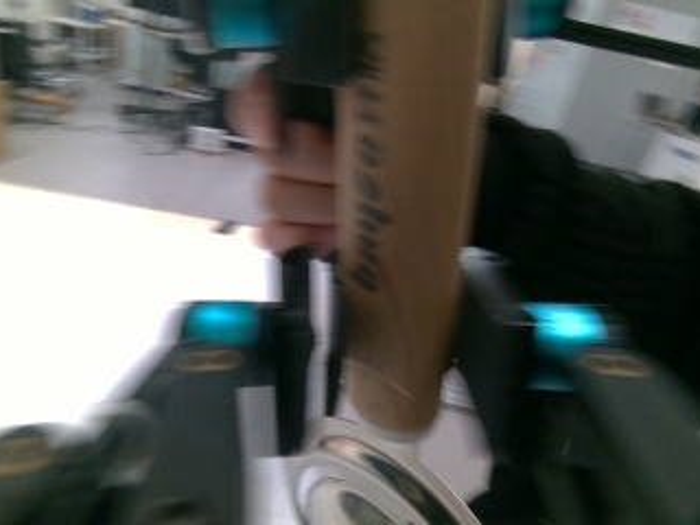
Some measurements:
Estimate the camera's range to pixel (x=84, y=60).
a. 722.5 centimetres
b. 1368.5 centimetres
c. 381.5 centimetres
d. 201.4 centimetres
c.
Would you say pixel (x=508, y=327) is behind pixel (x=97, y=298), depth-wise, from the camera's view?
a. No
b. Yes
a.
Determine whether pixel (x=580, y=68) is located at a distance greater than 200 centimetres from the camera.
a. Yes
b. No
a.
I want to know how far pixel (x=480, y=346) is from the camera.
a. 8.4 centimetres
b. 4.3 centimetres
a.
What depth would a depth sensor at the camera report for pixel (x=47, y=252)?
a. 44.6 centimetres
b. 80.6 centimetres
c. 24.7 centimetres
a.
